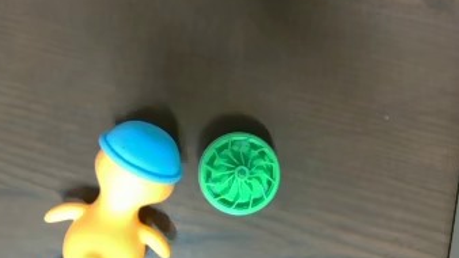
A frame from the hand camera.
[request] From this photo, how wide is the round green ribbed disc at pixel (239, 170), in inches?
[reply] 1.9 inches
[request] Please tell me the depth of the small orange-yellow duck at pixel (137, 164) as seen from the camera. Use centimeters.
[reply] 25.1 centimeters
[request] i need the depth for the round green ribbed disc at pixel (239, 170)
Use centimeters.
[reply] 27.4 centimeters
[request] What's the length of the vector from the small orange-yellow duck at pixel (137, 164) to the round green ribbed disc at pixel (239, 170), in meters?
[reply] 0.064 meters
